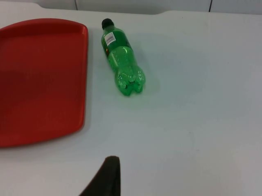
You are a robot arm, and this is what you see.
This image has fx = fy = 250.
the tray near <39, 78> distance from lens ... 56.0 centimeters
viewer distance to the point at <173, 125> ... 46.4 centimeters
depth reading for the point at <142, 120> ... 47.5 centimeters
